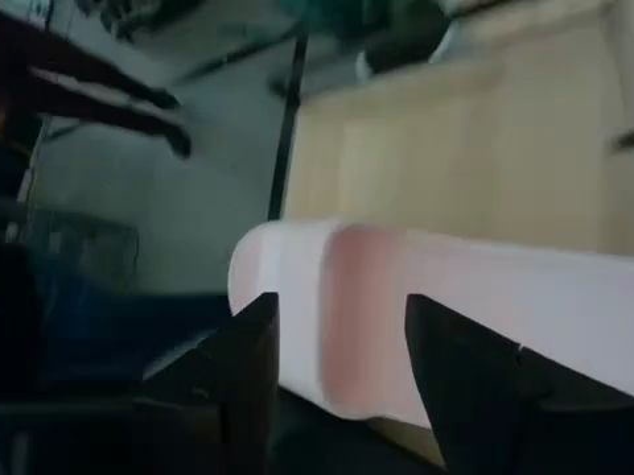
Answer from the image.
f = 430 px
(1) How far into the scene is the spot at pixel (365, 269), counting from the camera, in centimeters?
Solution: 21.2cm
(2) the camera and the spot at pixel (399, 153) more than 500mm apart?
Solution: No
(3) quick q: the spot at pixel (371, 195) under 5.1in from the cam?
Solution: No
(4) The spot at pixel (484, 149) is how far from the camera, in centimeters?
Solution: 37.3cm
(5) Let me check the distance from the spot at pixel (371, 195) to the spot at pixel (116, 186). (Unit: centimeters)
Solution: 288.7cm
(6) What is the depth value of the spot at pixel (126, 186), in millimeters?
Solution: 2711mm
